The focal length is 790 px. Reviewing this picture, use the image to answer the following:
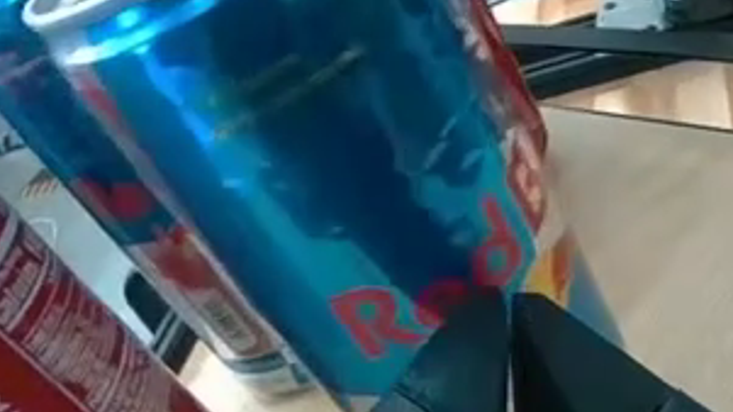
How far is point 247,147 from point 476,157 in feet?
0.102

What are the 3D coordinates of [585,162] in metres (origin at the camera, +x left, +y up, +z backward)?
(-0.070, 0.014, -0.247)

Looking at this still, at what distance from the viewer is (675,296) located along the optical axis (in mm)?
186

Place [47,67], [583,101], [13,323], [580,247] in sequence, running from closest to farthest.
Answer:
[13,323], [47,67], [580,247], [583,101]

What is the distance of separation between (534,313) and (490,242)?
1.9cm

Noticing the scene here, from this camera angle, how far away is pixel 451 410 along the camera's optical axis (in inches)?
2.75

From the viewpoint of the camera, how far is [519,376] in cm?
8.9

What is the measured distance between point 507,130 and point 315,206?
0.103ft

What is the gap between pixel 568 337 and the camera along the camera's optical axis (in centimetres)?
8.7

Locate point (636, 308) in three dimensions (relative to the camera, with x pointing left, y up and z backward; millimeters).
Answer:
(-67, -25, -190)

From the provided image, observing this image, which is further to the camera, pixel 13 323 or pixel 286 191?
pixel 13 323

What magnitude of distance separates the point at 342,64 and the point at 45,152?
0.120 m

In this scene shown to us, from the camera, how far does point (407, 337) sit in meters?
0.113

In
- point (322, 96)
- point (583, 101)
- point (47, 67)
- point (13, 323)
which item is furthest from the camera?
point (583, 101)

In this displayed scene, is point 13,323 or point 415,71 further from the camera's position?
point 13,323

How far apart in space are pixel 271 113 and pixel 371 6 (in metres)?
0.017

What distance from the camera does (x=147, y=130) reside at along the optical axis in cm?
10.0

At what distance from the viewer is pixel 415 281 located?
10.9 cm

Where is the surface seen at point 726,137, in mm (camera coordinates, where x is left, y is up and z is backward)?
(-105, 20, -221)

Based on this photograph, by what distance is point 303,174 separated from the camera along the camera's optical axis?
0.099 m

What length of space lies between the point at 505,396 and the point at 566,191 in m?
0.172

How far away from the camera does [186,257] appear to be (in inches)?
8.02
